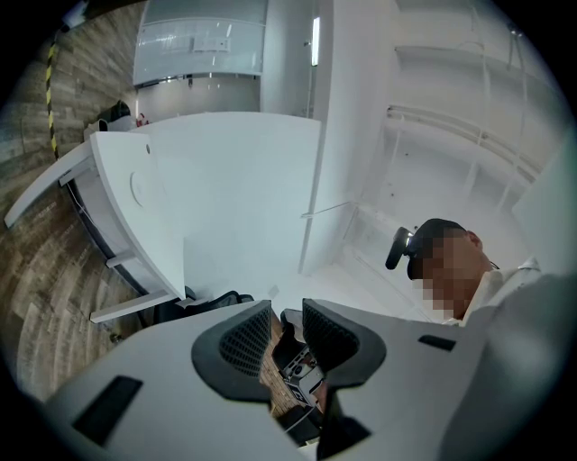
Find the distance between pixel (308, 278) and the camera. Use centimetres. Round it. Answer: It's 284 centimetres away.
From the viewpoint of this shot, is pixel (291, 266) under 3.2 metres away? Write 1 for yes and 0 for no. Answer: 1
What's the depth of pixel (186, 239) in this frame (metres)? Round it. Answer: The camera is 1.10 metres from pixel (186, 239).
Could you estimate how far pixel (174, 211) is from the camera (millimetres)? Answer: 919 millimetres, roughly.
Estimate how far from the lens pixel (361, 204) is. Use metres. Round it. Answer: Estimated at 2.39 metres.
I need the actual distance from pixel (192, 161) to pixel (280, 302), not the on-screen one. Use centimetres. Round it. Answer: Roughly 251 centimetres in a straight line.
